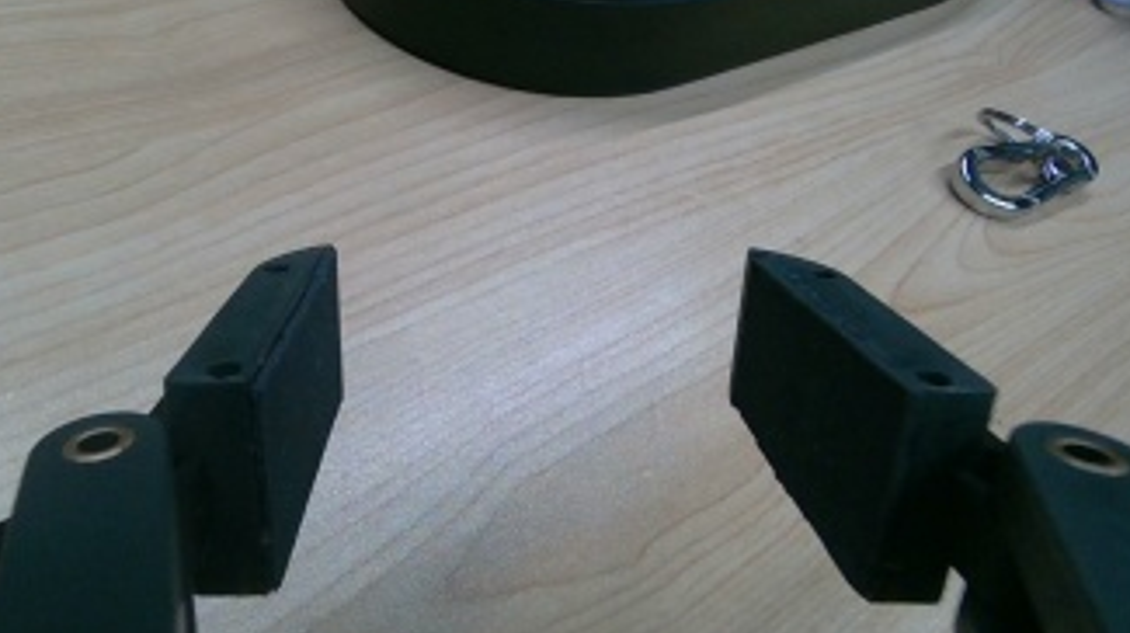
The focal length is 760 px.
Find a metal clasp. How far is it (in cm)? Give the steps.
Pixel: (1051, 151)
Edge pixels: (969, 152), (1065, 192)
Size in pixels = √((1065 − 969)² + (192 − 152)²) = 104 px
Real size ≈ 2.9 cm
Depth = focal length × real size / size in pixels = 760 × 2.9 / 104 = 21.2 cm
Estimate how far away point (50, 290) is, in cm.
15.6
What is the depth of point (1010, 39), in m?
0.288
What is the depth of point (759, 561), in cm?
13.6
